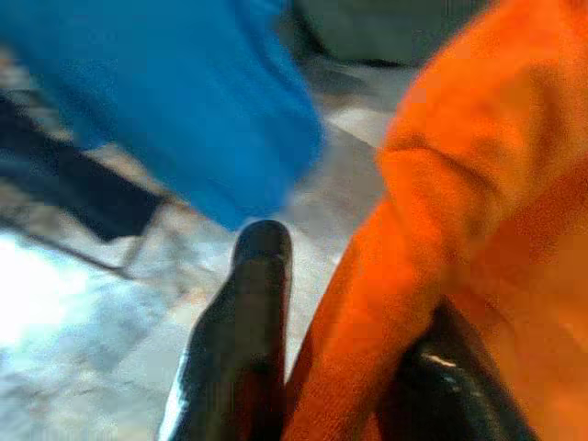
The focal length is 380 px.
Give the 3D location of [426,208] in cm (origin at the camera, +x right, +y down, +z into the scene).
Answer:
(2.1, -0.2, 6.0)

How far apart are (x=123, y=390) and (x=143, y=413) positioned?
3.61 inches

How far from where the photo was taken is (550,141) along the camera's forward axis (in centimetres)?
6.3

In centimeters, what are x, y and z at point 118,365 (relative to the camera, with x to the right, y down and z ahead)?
(-46.7, 38.3, 96.6)

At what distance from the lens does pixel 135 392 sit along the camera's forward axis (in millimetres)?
909

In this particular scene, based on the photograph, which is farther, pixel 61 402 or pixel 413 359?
pixel 61 402

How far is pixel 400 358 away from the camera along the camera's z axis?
5.7 cm

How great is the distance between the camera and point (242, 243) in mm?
84

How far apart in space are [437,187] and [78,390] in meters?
1.19

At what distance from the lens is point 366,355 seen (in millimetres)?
57

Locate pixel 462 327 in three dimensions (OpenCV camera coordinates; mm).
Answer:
(26, 17, 58)

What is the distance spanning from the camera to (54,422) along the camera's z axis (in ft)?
3.16

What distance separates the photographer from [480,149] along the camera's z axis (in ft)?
0.20

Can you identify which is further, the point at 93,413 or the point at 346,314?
the point at 93,413

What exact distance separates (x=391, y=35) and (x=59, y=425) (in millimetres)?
1315

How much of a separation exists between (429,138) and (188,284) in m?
1.00

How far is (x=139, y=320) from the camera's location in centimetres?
100.9

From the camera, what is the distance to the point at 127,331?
3.305 ft

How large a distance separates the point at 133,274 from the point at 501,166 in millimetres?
1175

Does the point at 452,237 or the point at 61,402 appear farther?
the point at 61,402

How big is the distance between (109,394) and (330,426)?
3.556 feet
